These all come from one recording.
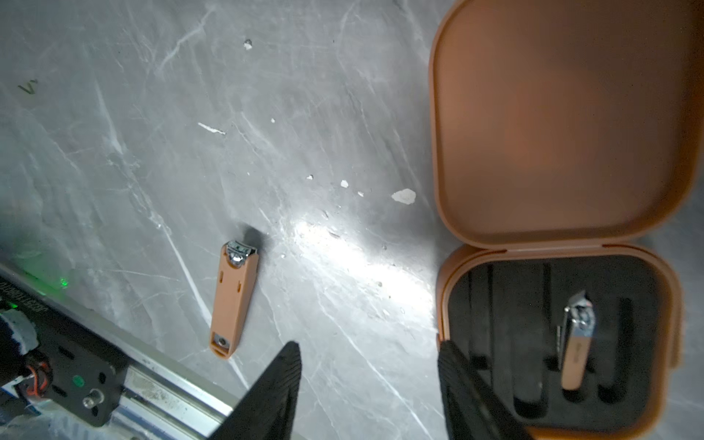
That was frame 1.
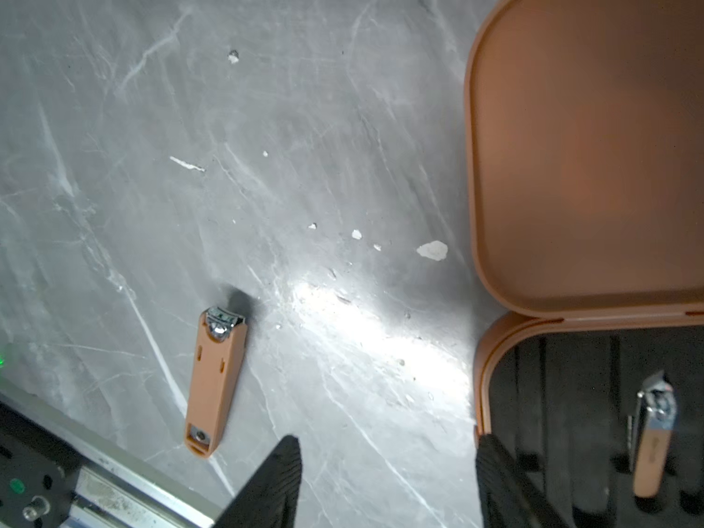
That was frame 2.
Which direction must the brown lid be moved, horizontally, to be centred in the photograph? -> left
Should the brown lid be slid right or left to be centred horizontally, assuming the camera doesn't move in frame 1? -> left
